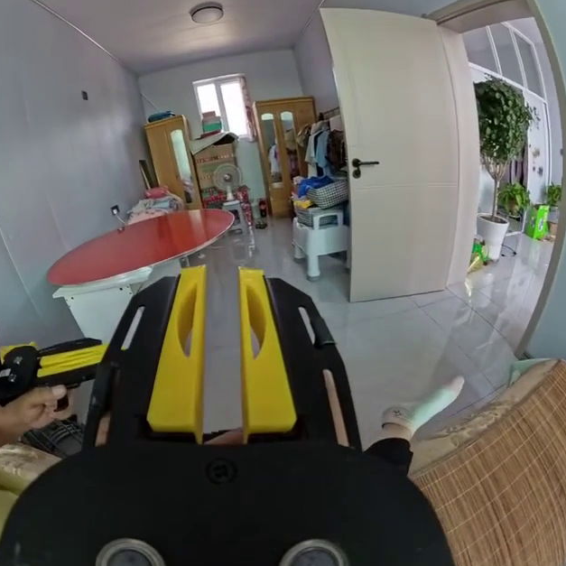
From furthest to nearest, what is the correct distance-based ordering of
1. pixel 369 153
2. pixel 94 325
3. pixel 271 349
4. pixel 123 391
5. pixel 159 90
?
pixel 159 90 > pixel 369 153 > pixel 94 325 > pixel 271 349 > pixel 123 391

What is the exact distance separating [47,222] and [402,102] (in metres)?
2.34

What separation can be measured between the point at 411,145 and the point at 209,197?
2.86m

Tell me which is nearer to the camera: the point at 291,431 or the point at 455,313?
the point at 291,431

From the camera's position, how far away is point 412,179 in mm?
1483

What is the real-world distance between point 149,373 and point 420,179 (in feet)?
6.06

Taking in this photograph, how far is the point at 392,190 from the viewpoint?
1505 millimetres

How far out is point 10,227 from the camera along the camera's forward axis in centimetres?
78.4

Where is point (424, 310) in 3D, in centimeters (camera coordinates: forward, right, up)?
(167.0, 100.2, -18.4)

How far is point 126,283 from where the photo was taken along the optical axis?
31.37 inches

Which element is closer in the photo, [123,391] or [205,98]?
[123,391]

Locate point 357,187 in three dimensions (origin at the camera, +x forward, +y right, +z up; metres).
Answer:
(1.483, 0.474, 0.573)

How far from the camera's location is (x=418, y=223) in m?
1.63

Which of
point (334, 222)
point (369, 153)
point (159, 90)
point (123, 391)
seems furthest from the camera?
point (159, 90)

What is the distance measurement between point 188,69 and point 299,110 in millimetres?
1917

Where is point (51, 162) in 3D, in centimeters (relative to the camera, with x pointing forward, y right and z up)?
(112.9, -153.0, 85.6)

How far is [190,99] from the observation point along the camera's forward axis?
3.21 m

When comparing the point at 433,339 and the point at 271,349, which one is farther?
the point at 433,339

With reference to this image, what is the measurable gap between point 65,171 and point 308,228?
196.5 cm

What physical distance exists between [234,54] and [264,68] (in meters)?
0.54

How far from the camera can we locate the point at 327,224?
6.551 feet

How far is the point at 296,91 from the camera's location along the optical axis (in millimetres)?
3423

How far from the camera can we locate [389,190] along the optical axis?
150.3 centimetres
